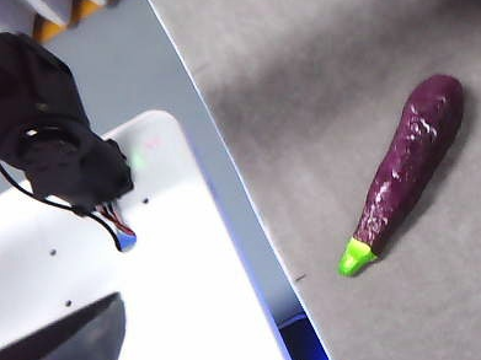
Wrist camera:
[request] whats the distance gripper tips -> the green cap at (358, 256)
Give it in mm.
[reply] 268 millimetres.
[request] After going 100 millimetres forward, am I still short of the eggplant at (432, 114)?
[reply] Yes.
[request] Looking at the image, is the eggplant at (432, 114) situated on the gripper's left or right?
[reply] Right.
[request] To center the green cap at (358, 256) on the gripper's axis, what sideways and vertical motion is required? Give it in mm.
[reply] 26 millimetres right, then 111 millimetres down.
